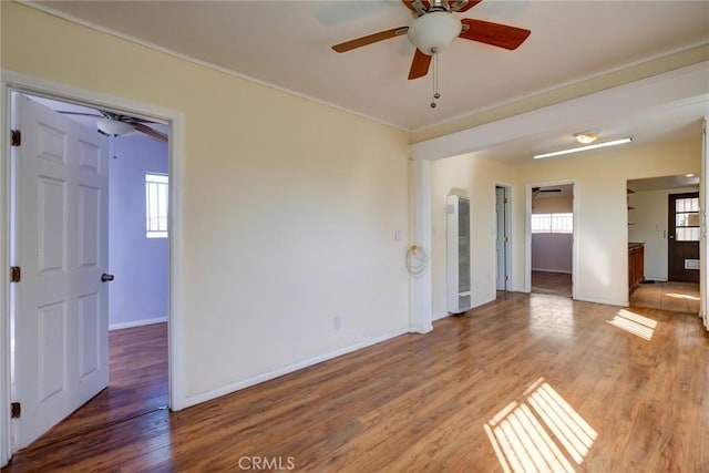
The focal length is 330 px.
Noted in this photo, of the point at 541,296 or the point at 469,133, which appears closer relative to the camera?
the point at 469,133

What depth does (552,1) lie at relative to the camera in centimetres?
187

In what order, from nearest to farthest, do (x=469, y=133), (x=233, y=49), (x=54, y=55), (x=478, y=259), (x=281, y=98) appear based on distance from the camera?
(x=54, y=55), (x=233, y=49), (x=281, y=98), (x=469, y=133), (x=478, y=259)

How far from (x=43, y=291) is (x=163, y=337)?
7.07 ft

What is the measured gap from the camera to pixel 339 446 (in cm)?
195

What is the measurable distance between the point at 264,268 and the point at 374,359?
1.43 metres

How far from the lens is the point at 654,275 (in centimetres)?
786

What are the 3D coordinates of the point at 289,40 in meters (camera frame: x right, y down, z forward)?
(-0.44, -1.33, 2.25)

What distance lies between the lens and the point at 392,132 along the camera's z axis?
3969mm

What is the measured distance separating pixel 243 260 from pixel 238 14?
5.60 feet

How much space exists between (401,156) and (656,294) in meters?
5.91

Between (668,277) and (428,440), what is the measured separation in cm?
890

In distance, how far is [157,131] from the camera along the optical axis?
364 centimetres

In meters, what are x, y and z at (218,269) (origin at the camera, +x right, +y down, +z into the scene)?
(-1.06, 0.26, 2.58)

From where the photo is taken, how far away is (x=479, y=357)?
329cm

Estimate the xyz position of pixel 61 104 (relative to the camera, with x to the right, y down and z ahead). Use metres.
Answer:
(-2.95, -1.33, 3.33)

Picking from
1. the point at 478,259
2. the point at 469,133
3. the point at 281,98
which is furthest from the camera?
the point at 478,259

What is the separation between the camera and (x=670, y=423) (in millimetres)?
2117

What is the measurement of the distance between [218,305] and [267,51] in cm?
193

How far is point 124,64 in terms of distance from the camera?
2.19m

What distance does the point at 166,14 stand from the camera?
1982 millimetres

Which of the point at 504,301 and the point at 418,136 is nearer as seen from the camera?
the point at 418,136
